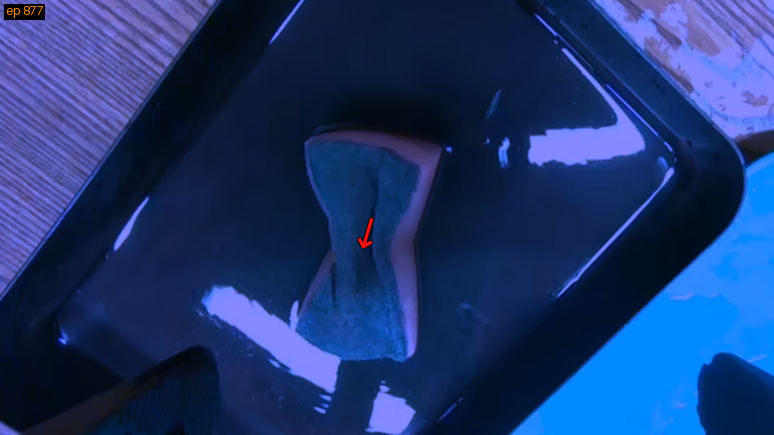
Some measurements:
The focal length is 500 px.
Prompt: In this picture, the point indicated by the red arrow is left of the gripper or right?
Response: Going by the photo, left.

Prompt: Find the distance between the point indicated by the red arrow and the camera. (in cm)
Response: 19.8 cm, roughly.

